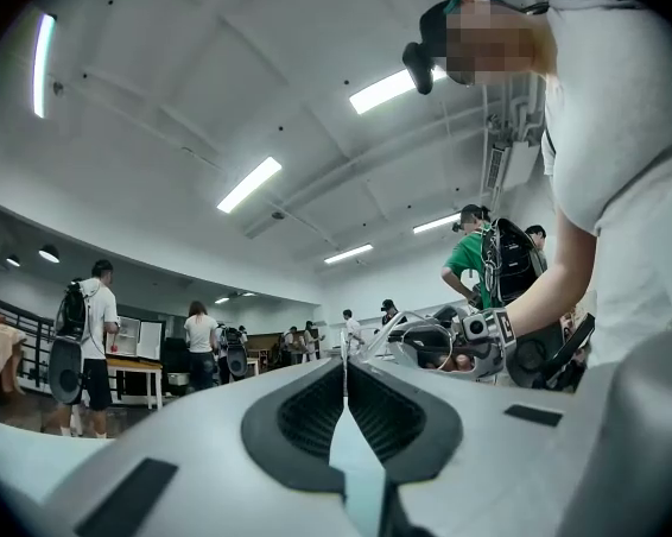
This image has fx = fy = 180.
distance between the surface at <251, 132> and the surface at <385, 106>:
1.884 m.
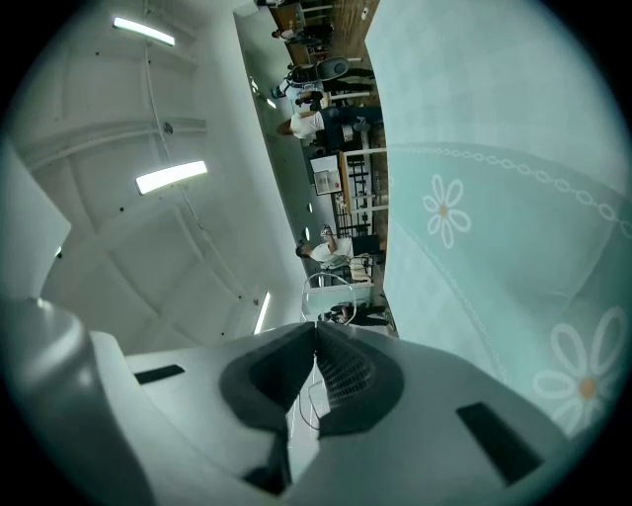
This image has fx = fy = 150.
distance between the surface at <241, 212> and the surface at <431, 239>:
3.960 m.
